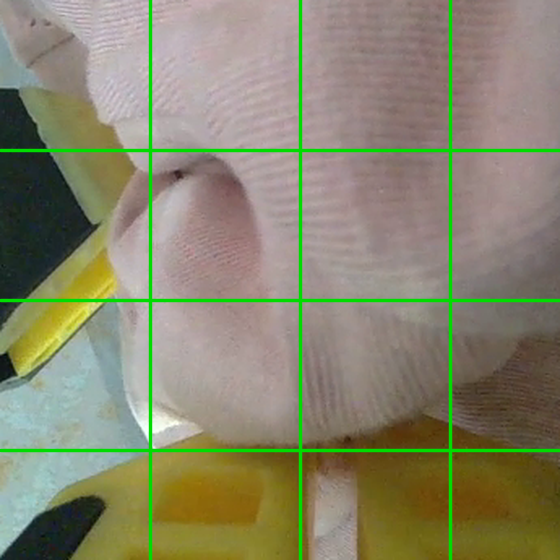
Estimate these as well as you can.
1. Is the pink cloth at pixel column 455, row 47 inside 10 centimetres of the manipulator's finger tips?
Yes
